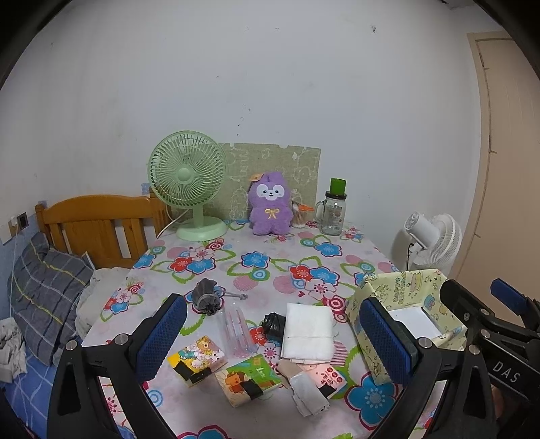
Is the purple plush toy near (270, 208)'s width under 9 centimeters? No
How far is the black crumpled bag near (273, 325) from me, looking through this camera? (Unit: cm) 29 centimeters
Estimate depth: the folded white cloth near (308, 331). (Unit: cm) 27 centimeters
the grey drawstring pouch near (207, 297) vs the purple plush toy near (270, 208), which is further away The purple plush toy
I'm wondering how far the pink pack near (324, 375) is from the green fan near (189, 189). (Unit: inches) 20 inches
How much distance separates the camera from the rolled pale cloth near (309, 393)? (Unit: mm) 204 millimeters
